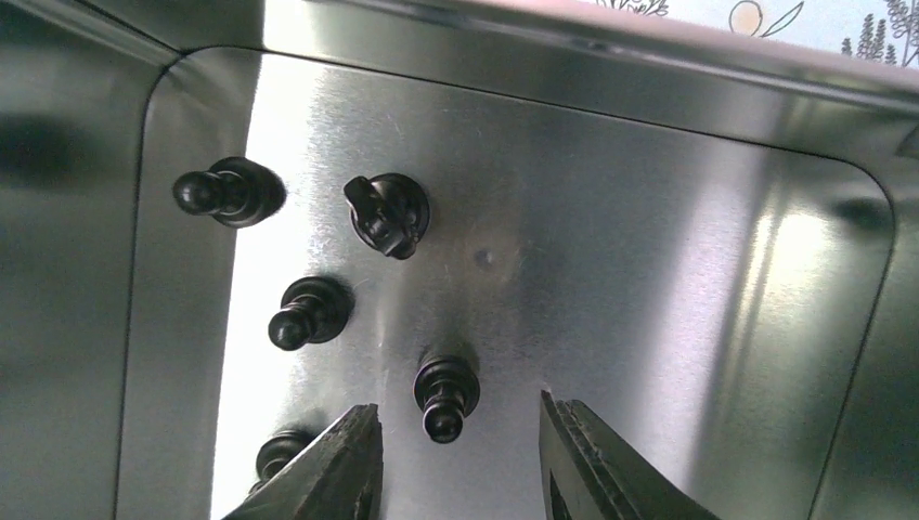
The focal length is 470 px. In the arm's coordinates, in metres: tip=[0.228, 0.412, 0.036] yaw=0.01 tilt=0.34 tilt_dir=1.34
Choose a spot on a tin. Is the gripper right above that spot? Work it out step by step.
Tin: at (650, 271)
Where the gripper would land: (470, 427)
Offset right in the picture ~ 0.045 m
Offset up in the picture ~ 0.030 m
Picture right, in the arm's axes = (cos(yaw), sin(yaw)) = (cos(0.01), sin(0.01)) = (1.000, 0.010)
Picture up, in the arm's axes = (-sin(yaw), cos(yaw)) = (-0.010, 1.000)
Move = offset right * picture right + offset up * picture up = 0.045 * (1.000, 0.010) + 0.030 * (-0.010, 1.000) = (0.045, 0.030) m
Goal = tip + move = (0.228, 0.412) + (0.045, 0.030) = (0.273, 0.442) m
Distance to move = sqrt(0.045**2 + 0.030**2) = 0.054 m
Lined up (within 0.02 m)? 0.054 >= 0.02, so no
